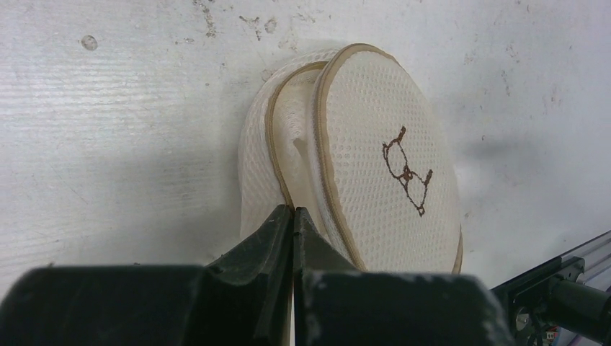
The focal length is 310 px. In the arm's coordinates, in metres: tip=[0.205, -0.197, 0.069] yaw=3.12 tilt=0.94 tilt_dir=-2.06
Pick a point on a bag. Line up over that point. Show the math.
Bag: at (382, 165)
Where the gripper would land: (248, 196)
Gap right in the picture ≈ 0.059 m
Gap up in the picture ≈ 0.021 m
Picture right, in the arm's axes = (cos(yaw), sin(yaw)) = (cos(3.12), sin(3.12)) = (-1.000, 0.022)
Picture up, in the arm's axes = (-sin(yaw), cos(yaw)) = (-0.022, -1.000)
Move = gap right · picture right + gap up · picture up = 0.059 · (-1.000, 0.022) + 0.021 · (-0.022, -1.000) = (-0.059, -0.020) m
Target = tip + move = (0.205, -0.197) + (-0.059, -0.020) = (0.146, -0.217) m
Distance to move = √((-0.059)² + (-0.020)²) = 0.062 m
Lined up before the move (within 0.02 m)? 0.062 ≥ 0.02, so no
